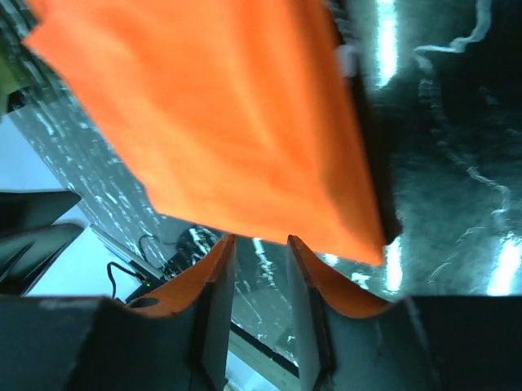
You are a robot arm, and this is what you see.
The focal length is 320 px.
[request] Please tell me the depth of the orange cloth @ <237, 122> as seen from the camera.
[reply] 0.149 m
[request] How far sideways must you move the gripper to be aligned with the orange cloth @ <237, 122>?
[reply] 0.010 m to the left
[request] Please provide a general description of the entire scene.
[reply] The view looks down on a dark, glossy surface with pale, marble-like veins, on which a bright orange piece of fabric is spread. Two dark gripper fingers extend from the lower edge. To the left, beyond the patterned surface, there are pale areas, dark objects and a thin black cable.
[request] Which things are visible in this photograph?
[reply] Visible are an orange cloth, a dark marble-patterned surface, two gripper fingers, a black cable and some dark objects at the left.
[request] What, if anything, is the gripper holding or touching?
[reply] The gripper does not appear to be holding anything, although its fingertips are near the edge of the fabric.
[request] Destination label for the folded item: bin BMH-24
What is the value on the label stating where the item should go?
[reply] BMH-24
